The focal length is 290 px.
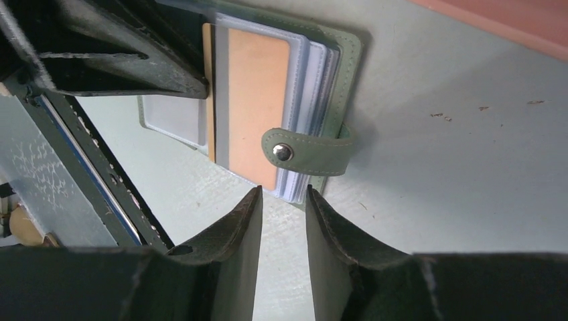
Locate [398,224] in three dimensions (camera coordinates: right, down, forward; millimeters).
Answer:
(58, 33, 151)

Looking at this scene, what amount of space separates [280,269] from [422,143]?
5.76 inches

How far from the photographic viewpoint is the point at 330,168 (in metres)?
0.129

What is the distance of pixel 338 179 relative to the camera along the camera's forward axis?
16.0 cm

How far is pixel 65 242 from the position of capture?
56.0cm

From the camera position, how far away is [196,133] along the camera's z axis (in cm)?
19.6

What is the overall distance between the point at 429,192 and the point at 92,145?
0.339 meters

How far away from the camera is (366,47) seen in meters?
0.125

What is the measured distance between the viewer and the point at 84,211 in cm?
41.8

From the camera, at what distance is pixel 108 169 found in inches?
12.52

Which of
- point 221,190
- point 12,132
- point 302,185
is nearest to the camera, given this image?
point 302,185

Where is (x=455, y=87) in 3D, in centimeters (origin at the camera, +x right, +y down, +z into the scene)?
(6.7, -2.9, 11.3)

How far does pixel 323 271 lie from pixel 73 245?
621 mm

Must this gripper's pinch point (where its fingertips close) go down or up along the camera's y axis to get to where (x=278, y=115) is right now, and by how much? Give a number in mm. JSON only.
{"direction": "up", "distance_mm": 40}

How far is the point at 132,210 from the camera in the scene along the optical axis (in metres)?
0.328

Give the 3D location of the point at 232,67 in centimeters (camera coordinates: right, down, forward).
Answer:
(-2.8, -4.9, 15.1)

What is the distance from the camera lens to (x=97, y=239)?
43.5 centimetres

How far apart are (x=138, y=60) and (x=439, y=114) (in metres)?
0.148

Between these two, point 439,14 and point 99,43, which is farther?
point 99,43

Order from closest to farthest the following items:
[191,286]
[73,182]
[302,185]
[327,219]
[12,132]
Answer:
[191,286], [327,219], [302,185], [73,182], [12,132]

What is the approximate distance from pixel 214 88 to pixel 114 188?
0.797 ft

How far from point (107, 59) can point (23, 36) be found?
3.3 cm

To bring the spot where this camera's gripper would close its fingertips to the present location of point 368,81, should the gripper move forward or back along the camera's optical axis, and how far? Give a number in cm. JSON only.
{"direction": "back", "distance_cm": 1.9}

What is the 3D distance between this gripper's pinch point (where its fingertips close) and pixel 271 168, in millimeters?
21

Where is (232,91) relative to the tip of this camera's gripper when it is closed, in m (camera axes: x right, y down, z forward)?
(-0.028, -0.055, 0.009)

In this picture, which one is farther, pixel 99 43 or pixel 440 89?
pixel 99 43

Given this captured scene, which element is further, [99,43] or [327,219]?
[99,43]
